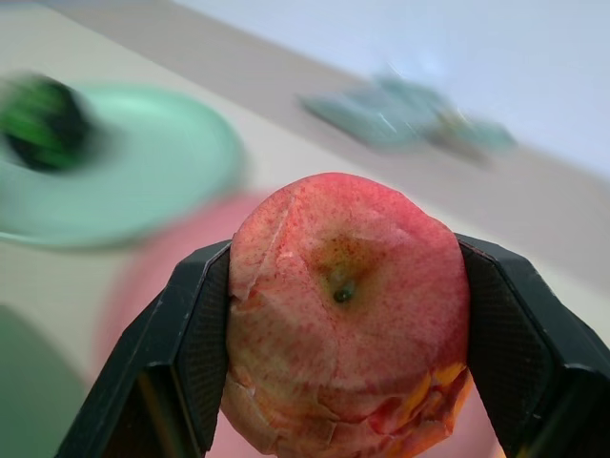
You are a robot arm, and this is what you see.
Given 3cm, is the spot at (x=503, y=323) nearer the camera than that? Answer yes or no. No
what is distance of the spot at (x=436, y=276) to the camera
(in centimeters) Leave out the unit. 8.1
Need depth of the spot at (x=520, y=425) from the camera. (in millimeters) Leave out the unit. 64
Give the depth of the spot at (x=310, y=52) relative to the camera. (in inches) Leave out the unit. 20.8
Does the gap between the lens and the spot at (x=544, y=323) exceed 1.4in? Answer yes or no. Yes
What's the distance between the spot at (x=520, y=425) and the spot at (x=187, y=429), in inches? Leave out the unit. 2.2
